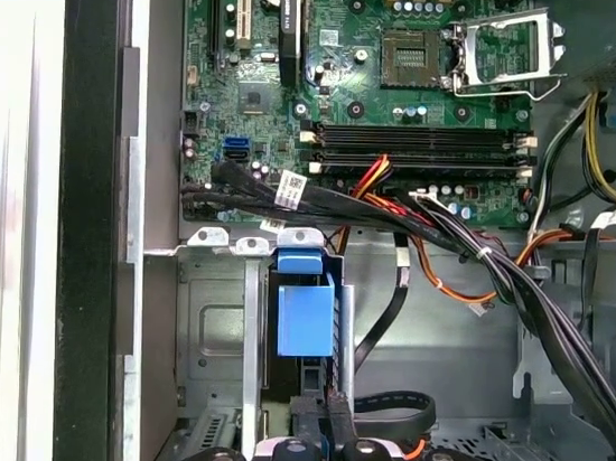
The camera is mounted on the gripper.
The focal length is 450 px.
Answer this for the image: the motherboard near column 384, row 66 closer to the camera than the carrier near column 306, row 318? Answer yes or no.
No.

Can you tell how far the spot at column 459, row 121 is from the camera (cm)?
31.7 cm or so.

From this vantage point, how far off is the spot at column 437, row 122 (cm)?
Roughly 31.6 cm from the viewpoint.

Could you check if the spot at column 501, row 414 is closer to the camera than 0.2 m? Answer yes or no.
No.

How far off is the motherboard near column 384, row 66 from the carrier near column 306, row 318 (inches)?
Roughly 8.5 in in a straight line.

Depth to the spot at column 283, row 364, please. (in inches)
6.6 in.

